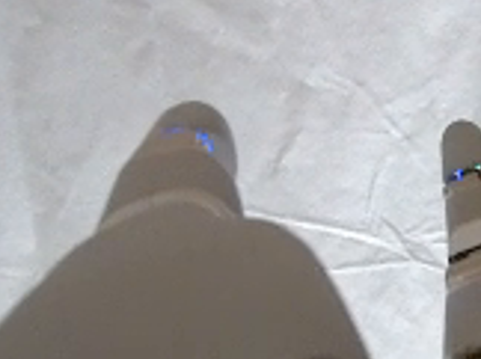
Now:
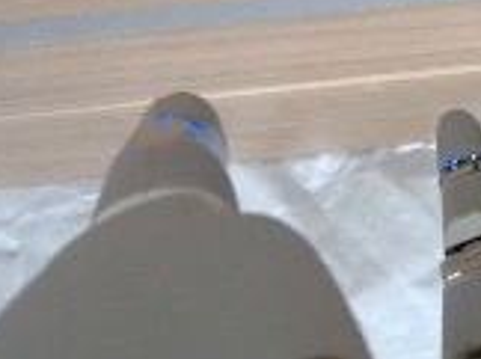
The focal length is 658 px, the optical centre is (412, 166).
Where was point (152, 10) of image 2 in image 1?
out of view
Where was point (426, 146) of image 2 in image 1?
out of view
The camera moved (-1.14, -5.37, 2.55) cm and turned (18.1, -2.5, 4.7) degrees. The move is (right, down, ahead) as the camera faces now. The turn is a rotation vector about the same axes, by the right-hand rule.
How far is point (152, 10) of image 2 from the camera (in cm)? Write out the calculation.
In image 1: out of view, so can't triangulate
Depth by eye ≈ 23.7 cm
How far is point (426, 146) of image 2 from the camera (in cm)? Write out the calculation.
In image 1: out of view, so can't triangulate
Depth by eye ≈ 51.5 cm
